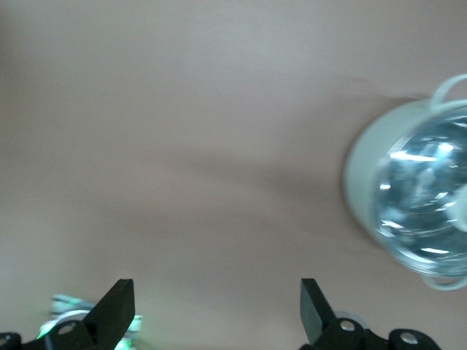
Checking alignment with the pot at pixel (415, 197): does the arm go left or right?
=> right
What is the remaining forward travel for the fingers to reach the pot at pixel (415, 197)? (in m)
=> 0.300 m
